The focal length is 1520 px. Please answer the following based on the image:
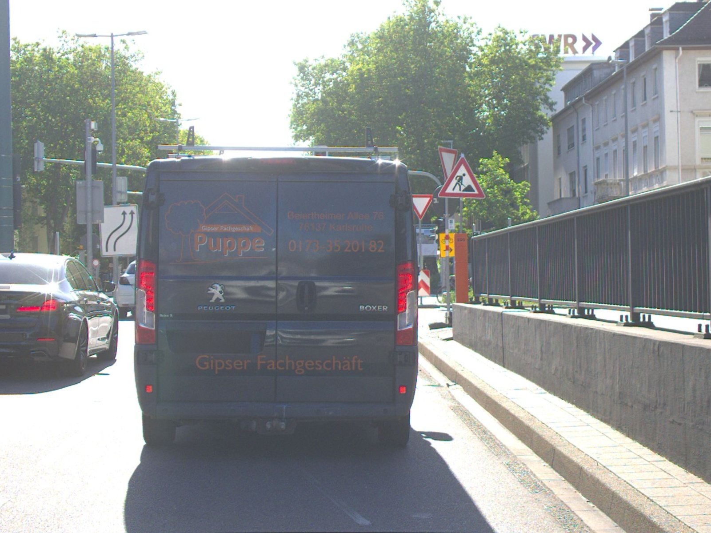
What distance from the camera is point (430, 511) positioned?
8.90 meters

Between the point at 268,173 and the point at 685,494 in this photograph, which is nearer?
the point at 685,494

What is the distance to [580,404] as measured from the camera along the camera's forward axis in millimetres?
13159

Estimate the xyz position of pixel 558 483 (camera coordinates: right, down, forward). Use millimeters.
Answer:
(1331, 1412, 10010)

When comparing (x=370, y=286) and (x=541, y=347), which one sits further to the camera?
(x=541, y=347)

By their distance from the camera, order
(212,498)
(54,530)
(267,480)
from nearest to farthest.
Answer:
(54,530) < (212,498) < (267,480)

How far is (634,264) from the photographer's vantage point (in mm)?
12381

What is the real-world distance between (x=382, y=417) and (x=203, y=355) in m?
1.30

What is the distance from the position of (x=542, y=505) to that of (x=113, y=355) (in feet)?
39.7

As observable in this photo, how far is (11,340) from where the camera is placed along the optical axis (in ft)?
54.3

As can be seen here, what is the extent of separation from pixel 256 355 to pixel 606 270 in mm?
4335

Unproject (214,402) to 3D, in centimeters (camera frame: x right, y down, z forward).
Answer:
(-97, 93, 1046)

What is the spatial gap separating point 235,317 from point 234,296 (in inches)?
5.7

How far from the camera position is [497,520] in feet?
28.1

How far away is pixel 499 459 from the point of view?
1117 cm

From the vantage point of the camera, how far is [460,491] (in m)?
9.58

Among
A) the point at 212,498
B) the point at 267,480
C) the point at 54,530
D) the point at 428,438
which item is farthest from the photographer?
the point at 428,438

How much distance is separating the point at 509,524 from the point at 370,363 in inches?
88.3

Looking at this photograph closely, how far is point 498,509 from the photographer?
9001 mm

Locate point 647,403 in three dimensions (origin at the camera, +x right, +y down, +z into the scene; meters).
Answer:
(1.98, 0.93, 10.38)

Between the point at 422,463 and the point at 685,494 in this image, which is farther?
the point at 422,463

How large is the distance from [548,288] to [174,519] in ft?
30.6

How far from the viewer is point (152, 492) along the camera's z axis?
31.1 ft
